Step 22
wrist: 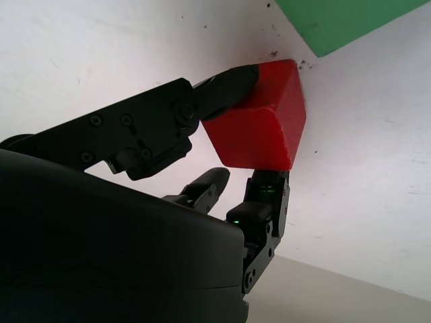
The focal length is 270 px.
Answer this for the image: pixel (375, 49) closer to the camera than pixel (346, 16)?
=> No.
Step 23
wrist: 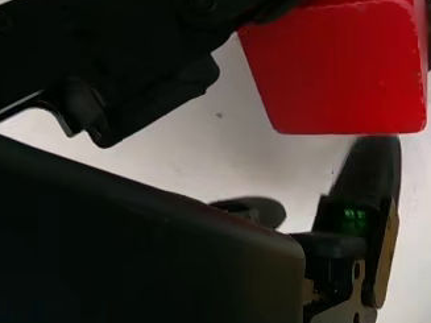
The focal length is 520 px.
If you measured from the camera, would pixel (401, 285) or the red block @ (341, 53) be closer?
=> The red block @ (341, 53).
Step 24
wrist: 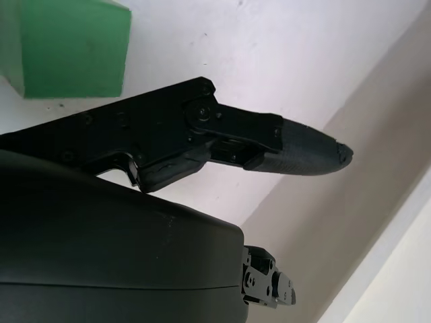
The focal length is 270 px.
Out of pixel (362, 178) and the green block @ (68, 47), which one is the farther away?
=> Pixel (362, 178).
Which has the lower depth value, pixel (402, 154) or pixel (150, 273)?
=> Pixel (150, 273).
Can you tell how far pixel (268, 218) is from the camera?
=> ~25.0 inches.
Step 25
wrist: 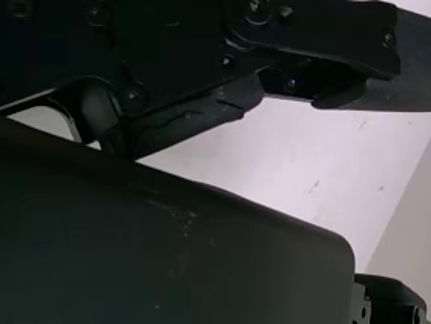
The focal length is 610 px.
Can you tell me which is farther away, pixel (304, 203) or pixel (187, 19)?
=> Pixel (304, 203).
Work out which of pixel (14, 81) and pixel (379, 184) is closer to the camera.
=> Pixel (14, 81).
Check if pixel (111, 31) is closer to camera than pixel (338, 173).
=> Yes.
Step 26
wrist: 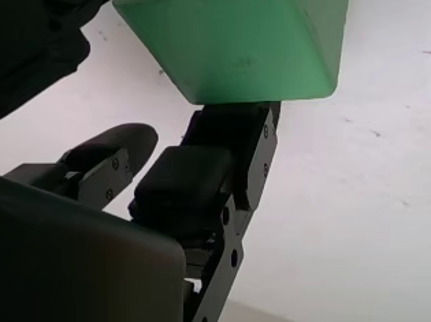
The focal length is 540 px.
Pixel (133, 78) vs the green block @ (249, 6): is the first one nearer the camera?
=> No.
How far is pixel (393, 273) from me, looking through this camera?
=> ~17.5 inches.
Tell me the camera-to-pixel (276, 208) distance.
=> ~14.8 inches.
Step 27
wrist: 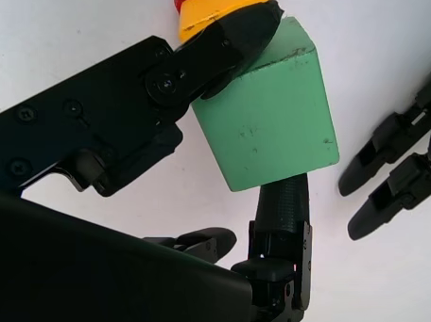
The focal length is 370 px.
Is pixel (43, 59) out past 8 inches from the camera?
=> Yes.
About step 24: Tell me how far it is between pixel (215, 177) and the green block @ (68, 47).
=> ~11.7 inches.
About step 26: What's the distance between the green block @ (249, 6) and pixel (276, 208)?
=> ~10.2 inches.
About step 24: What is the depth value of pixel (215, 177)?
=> ~15.8 inches.
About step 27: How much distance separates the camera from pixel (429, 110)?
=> ~10.5 inches.
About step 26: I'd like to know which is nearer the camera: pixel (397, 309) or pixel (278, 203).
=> Pixel (278, 203).
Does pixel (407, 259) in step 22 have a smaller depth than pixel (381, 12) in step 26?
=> No.
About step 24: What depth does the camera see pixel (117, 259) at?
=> ~2.3 inches.
